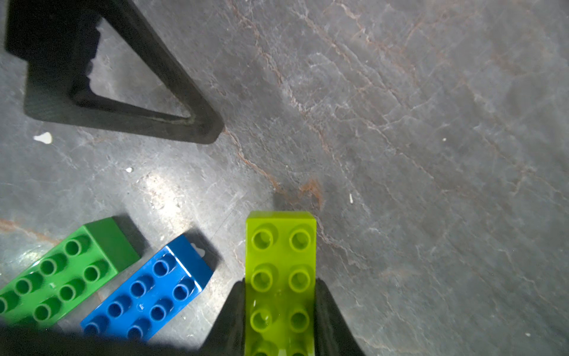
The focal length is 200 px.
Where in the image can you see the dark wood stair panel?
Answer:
I can't tell, because I don't see any dark wood stair panel.
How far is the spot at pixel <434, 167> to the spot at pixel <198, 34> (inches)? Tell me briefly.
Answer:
7 inches
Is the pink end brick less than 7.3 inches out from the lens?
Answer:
No pink end brick in view, so I can't say.
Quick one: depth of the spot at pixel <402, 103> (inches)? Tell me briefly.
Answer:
About 5 inches.
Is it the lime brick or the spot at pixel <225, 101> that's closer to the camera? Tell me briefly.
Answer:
The nearer one is the lime brick.
